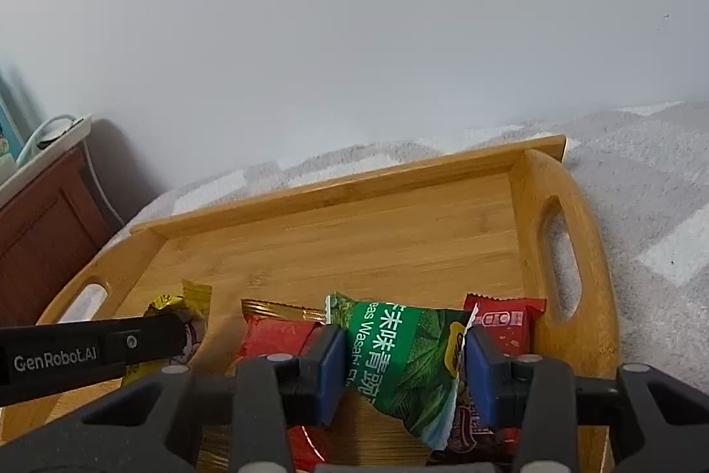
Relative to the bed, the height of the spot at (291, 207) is 17mm.
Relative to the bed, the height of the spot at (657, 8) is 83mm.
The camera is 165mm above the bed.
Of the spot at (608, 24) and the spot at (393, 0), the spot at (393, 0) is higher.
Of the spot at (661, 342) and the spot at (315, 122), the spot at (661, 342) is lower.
